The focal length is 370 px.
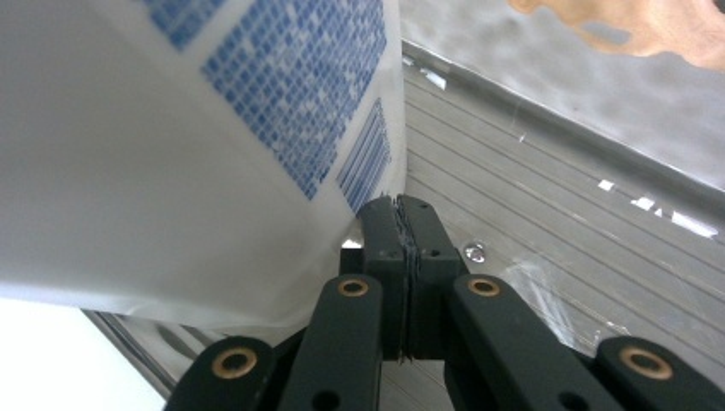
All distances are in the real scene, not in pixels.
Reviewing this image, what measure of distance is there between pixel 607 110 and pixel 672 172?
0.117 ft

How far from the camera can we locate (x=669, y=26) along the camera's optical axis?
0.352ft

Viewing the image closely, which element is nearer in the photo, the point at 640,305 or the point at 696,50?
the point at 696,50

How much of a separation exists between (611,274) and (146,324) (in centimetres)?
18.5

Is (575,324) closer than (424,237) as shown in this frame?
No

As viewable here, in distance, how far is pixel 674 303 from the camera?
13.1 centimetres

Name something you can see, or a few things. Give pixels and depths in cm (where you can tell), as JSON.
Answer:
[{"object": "tray", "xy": [554, 232], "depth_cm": 14.4}, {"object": "bottle", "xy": [197, 129]}]

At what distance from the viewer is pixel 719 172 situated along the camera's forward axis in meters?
0.135

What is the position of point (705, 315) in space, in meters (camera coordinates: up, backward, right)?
(-0.038, -0.128, 0.119)

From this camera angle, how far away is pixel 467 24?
0.506 feet

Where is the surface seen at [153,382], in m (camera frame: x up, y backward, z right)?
(-0.070, -0.145, -0.082)

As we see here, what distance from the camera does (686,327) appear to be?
0.418 feet

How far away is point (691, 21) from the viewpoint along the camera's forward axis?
103 millimetres

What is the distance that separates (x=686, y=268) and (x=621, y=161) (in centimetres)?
4.5

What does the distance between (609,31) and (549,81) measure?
3.3cm

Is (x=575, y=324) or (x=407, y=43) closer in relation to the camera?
(x=575, y=324)

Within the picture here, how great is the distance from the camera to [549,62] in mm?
143

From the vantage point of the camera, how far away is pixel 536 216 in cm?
14.7
